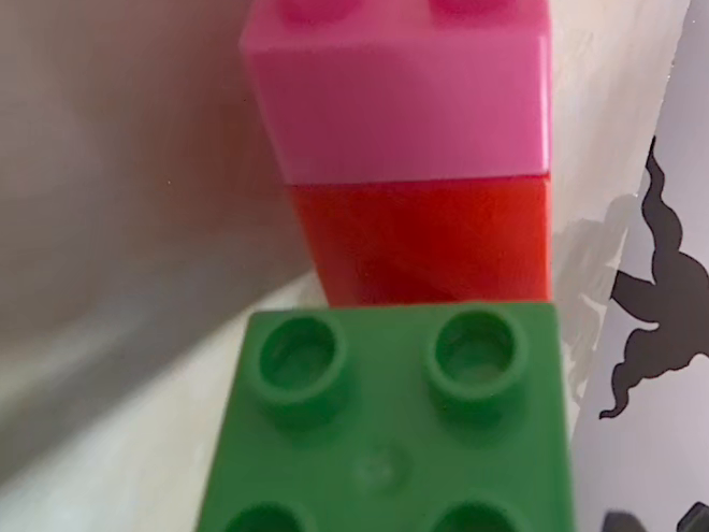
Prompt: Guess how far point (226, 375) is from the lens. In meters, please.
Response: The camera is 0.127 meters from point (226, 375).

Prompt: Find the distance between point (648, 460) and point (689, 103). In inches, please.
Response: Looks like 12.2 inches.

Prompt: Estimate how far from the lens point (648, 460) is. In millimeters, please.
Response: Somewhere near 666 millimeters.

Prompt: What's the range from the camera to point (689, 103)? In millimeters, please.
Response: 556 millimeters or so.

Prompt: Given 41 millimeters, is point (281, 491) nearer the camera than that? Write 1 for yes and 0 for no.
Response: 0

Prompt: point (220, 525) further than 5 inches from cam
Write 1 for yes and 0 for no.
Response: 0

